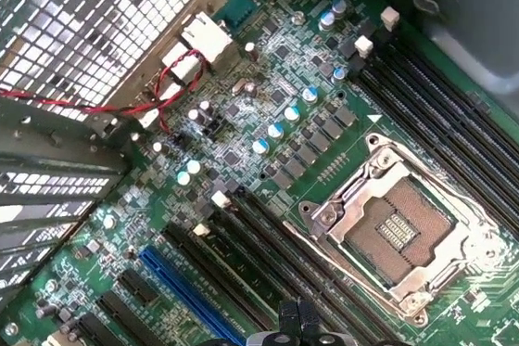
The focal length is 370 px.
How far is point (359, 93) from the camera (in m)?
0.213
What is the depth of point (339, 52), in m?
0.213
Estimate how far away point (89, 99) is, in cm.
18.2
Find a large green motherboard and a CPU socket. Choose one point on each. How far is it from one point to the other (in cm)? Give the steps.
Large green motherboard: pixel (497, 319), depth ≈ 21.0 cm
CPU socket: pixel (396, 227), depth ≈ 21.2 cm
Difference across the image ≈ 7.9 cm
Depth difference = 21.2 − 21.0 = 0.2 cm
Straight-line distance = √(difference across the image² + depth difference²) = √(7.9² + 0.2²) = 7.9 cm
